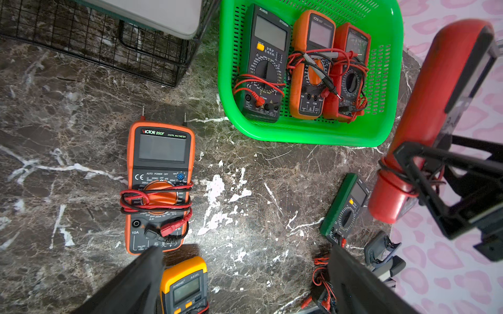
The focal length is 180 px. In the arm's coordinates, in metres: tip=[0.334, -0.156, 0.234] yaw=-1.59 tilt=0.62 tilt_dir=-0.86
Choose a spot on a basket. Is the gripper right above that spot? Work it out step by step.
Basket: pixel (313, 135)
Where the gripper would land: (188, 187)
Offset right in the picture: about 0.177 m
Offset up in the picture: about 0.067 m
Picture right, in the arm's axes = (cos(yaw), sin(yaw)) = (cos(-1.59), sin(-1.59)) = (-0.019, -1.000)
Picture up, in the arm's axes = (-sin(yaw), cos(yaw)) = (1.000, -0.019)
Move = offset right * picture right + offset up * picture up = 0.177 * (-0.019, -1.000) + 0.067 * (1.000, -0.019) = (0.064, -0.178) m
New position = tip + move = (0.334, -0.156) + (0.064, -0.178) = (0.398, -0.334) m
Length of the move = sqrt(0.064^2 + (-0.178)^2) = 0.189 m
Lined up (within 0.02 m)? 0.189 >= 0.02, so no
